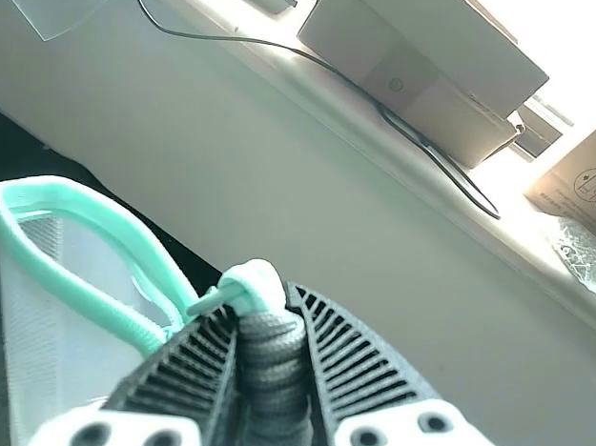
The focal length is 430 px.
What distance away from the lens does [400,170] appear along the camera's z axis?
1.150ft

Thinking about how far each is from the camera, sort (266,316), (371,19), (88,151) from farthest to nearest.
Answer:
(88,151), (371,19), (266,316)

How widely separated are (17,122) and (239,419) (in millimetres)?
522

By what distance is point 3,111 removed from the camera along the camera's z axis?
498 millimetres

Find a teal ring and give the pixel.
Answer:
[248, 281]

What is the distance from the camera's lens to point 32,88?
45.9 centimetres

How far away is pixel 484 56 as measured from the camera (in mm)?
318

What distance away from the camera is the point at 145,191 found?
0.47 m

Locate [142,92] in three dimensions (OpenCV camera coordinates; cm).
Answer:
(-14.4, -12.0, 40.5)

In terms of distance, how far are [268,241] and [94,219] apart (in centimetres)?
31.0

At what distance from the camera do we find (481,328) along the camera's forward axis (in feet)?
1.33

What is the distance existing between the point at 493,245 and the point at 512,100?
116 millimetres

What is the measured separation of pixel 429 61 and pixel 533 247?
174 mm

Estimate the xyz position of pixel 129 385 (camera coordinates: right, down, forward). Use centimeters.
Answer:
(-3.3, 3.2, 8.5)

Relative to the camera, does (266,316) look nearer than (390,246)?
Yes

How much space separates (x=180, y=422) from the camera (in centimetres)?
7.4

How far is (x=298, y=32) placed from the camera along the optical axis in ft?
1.19

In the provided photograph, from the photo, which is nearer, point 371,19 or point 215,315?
point 215,315
